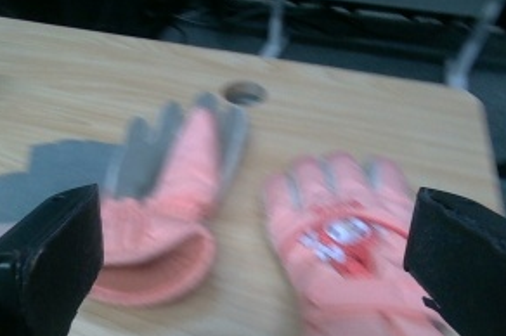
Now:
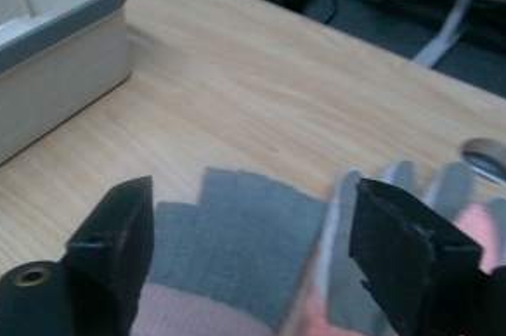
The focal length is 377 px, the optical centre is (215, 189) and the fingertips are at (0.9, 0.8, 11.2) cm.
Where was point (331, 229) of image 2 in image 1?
[122, 156]
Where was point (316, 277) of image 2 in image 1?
[108, 182]
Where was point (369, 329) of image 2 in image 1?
[134, 193]
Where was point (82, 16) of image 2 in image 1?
out of view
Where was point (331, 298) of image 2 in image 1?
[115, 187]
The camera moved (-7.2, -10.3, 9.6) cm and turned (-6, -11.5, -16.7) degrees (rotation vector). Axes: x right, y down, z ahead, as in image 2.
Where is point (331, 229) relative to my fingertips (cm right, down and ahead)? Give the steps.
In image 1: (122, 156)
Lens distortion: small
Corrected for the turn = (122, 156) rotated by (6, 11.5, 16.7) degrees = (216, 103)
Shift in y = 103 − 229 = -126 px
Pixels from centre = 103 − 189 = -86 px
Depth = (focal length × move down − pixels from centre × move ahead) ÷ shift = (377 × (-10.3) − (-86) × 9.6) ÷ (-126) = (-3883.1 − (-825.6)) ÷ (-126) = -3057.5 ÷ (-126) = 24.3 cm
Right of the camera = (x − centre x) × depth ÷ focal length = (331 − 215) × 24.3 ÷ 377 = 7.5 cm
Down from the camera = (y − centre y) × depth ÷ focal length = (229 − 189) × 24.3 ÷ 377 = 2.6 cm
Offset = (right, down, depth) − fingertips = (7.5, 2.6, 24.3) − (0.9, 0.8, 11.2) = (6.6, 1.8, 13.1) cm
Between the fingers? no
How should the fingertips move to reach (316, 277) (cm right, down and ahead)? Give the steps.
In image 1: (108, 182)
Lens distortion: small
Corrected for the turn = (108, 182) rotated by (6, 11.5, 16.7) degrees = (197, 125)
Shift in y = 125 − 277 = -152 px
Pixels from centre = 125 − 189 = -64 px
Depth = (focal length × move down − pixels from centre × move ahead) ÷ shift = (377 × (-10.3) − (-64) × 9.6) ÷ (-152) = (-3883.1 − (-614.4)) ÷ (-152) = -3268.7 ÷ (-152) = 21.5 cm
Right of the camera = (x − centre x) × depth ÷ focal length = (316 − 215) × 21.5 ÷ 377 = 5.8 cm
Down from the camera = (y − centre y) × depth ÷ focal length = (277 − 189) × 21.5 ÷ 377 = 5.0 cm
Offset = (right, down, depth) − fingertips = (5.8, 5.0, 21.5) − (0.9, 0.8, 11.2) = (4.9, 4.2, 10.3) cm
Between the fingers? no
